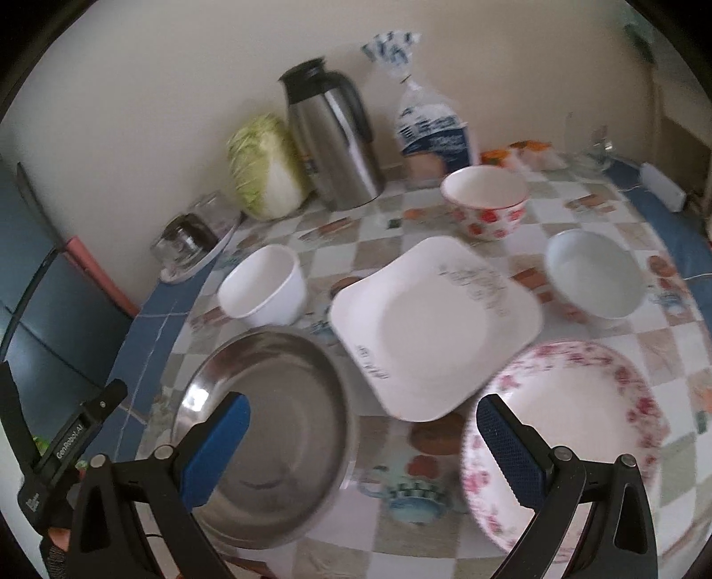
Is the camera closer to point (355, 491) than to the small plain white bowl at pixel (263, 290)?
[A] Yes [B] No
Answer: A
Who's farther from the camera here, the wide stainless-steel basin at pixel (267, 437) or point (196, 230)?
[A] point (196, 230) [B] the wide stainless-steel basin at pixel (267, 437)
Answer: A
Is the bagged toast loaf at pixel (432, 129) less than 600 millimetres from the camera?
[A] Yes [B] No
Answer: A
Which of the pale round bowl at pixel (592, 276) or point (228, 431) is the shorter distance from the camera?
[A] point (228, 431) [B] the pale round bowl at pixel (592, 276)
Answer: A
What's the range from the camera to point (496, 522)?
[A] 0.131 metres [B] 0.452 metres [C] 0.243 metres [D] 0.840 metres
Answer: A
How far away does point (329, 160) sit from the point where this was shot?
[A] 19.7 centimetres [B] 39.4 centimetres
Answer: B
